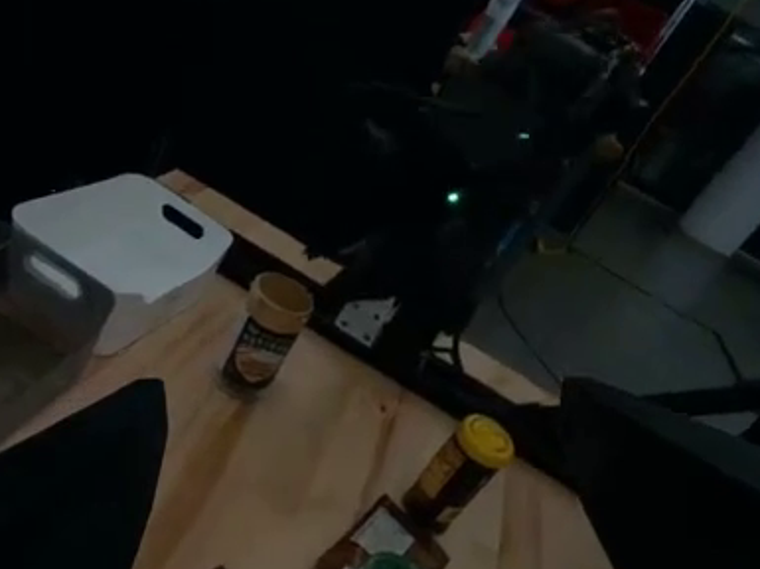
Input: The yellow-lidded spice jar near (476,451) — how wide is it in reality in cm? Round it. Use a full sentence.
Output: The width of the yellow-lidded spice jar near (476,451) is 5 centimetres.
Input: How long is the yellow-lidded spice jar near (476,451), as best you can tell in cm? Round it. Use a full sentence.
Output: Measured along its longest side, the yellow-lidded spice jar near (476,451) is about 11 centimetres.
